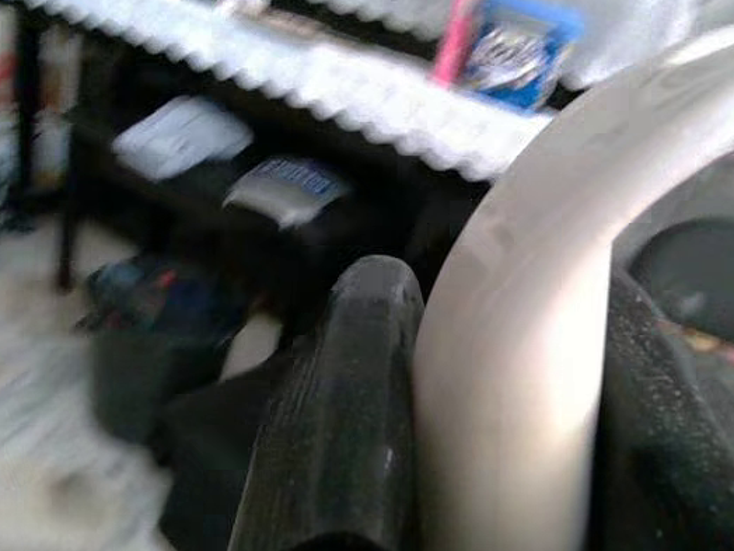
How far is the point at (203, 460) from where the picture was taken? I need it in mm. Estimated at 802 mm.
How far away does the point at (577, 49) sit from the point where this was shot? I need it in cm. I'd say 107.9 cm.
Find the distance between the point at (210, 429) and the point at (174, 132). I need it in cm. Roughly 59.5 cm.
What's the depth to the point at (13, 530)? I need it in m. It's 0.856 m away.
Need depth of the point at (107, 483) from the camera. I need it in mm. Depth: 958 mm.
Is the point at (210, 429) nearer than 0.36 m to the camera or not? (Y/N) N.
